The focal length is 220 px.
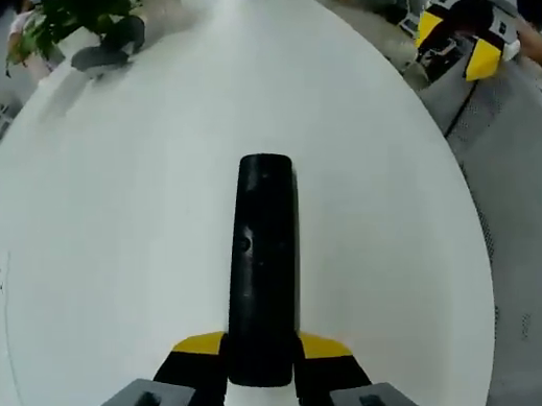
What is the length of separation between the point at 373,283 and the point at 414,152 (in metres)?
0.141

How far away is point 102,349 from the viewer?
10.9 cm

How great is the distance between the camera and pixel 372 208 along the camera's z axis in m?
0.162

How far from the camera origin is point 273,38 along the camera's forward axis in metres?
0.293

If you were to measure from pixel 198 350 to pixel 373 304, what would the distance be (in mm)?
117

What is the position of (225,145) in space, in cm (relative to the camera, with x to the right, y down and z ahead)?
(-4.0, -5.1, 18.7)

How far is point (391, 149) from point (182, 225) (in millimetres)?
198

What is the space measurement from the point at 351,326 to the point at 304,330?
0.033 meters

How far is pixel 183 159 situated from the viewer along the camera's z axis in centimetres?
18.2

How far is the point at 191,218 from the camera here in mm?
158

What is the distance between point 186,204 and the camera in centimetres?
16.3

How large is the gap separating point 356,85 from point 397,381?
307mm

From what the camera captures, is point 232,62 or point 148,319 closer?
point 148,319

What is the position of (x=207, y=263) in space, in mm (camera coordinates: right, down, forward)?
(-44, 41, 144)

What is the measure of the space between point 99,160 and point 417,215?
0.320 meters

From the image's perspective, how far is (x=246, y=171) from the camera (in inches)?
5.60

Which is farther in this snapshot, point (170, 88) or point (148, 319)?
point (170, 88)

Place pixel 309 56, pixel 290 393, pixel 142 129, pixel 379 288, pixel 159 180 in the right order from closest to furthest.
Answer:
pixel 290 393, pixel 379 288, pixel 159 180, pixel 142 129, pixel 309 56

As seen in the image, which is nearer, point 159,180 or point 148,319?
point 148,319

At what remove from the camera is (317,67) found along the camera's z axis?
0.248 m

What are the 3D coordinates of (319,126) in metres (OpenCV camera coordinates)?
(0.045, -0.072, 0.197)

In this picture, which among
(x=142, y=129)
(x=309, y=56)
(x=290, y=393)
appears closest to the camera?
(x=290, y=393)

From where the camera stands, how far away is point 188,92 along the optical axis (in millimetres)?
226
